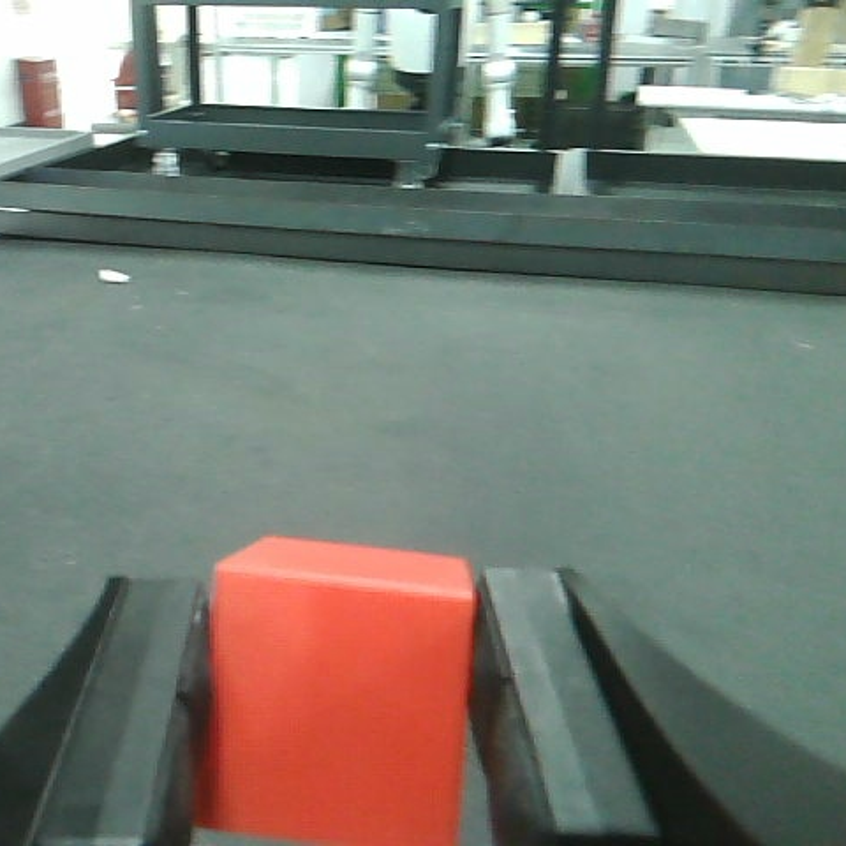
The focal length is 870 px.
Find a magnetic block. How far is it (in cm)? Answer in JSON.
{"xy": [339, 642], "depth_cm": 10.7}
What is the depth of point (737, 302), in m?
1.002
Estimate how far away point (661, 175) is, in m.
1.851
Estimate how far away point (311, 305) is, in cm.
101.2
